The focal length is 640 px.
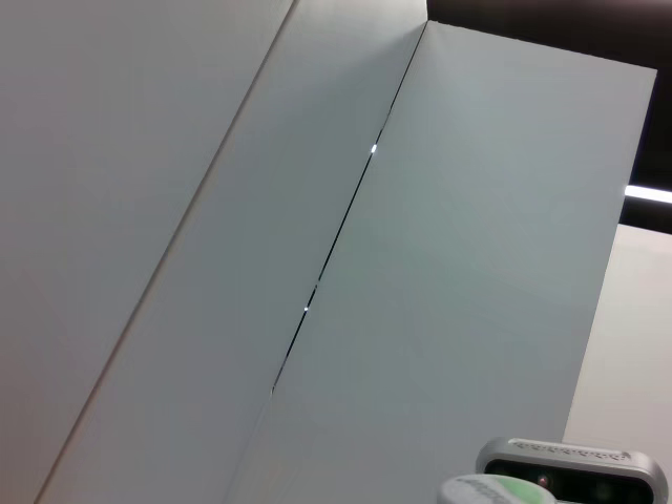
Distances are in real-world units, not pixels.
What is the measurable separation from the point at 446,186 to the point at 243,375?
1.531ft

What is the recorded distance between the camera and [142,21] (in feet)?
1.648

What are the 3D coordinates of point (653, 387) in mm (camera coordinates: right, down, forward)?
(1418, 584, 2828)

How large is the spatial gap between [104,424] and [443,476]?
482 millimetres

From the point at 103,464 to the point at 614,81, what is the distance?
980 millimetres

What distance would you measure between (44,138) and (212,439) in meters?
0.488

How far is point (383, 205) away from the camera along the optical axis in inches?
42.06

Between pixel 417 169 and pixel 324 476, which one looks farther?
pixel 417 169

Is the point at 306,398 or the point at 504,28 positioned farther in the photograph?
the point at 504,28

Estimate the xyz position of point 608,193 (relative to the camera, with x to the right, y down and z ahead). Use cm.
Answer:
(43.5, -9.5, 100.7)

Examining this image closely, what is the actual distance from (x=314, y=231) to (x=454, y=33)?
525 millimetres

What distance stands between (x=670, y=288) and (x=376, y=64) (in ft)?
8.552

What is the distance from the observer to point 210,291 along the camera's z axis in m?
0.699

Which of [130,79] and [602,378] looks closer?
[130,79]

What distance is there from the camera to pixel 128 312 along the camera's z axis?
0.573 meters

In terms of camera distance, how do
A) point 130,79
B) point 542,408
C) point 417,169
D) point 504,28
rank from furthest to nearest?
point 504,28
point 417,169
point 542,408
point 130,79

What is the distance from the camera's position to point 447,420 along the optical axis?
2.949 ft

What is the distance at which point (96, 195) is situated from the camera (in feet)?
1.640

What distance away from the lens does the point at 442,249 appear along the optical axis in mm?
1013

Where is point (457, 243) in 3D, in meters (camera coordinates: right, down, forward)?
(0.202, -0.019, 1.014)

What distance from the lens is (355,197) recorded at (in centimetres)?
108.5

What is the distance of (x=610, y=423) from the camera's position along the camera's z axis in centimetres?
276.9

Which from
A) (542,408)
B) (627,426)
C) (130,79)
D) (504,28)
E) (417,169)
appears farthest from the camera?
(504,28)
